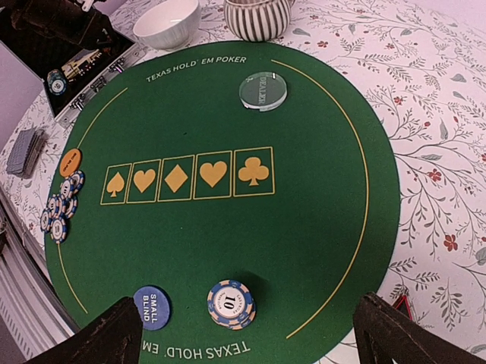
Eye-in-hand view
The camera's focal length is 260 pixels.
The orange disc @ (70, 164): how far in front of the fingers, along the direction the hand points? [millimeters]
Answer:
258 millimeters.
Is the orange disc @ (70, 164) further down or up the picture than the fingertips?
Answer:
Up.
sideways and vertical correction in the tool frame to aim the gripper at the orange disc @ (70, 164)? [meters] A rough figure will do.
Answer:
Left 0.27 meters and down 0.04 meters.
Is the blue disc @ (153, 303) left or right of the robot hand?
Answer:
Left.
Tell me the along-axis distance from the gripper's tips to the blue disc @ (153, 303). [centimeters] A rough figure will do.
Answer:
10 centimeters.
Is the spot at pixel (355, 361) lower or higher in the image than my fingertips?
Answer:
Lower.
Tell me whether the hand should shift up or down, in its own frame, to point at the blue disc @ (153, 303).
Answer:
Down.
